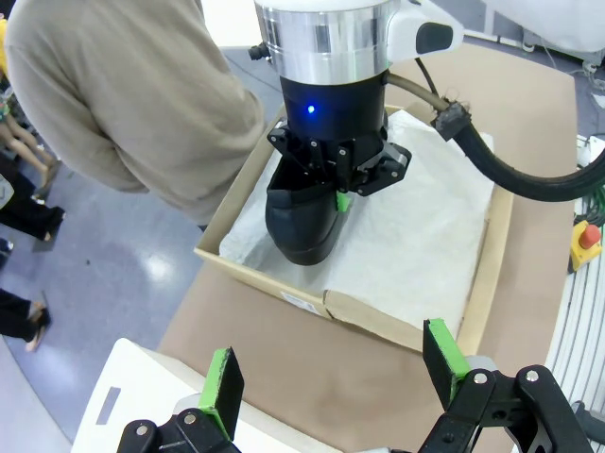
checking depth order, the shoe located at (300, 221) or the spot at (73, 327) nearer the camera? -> The shoe located at (300, 221), by the look of it.
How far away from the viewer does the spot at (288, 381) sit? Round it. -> I'd say 49 cm.
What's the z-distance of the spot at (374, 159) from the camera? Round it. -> I'd estimate 28 cm.
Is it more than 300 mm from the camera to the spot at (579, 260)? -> yes
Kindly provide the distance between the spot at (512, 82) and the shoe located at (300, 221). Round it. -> Close to 65 cm.
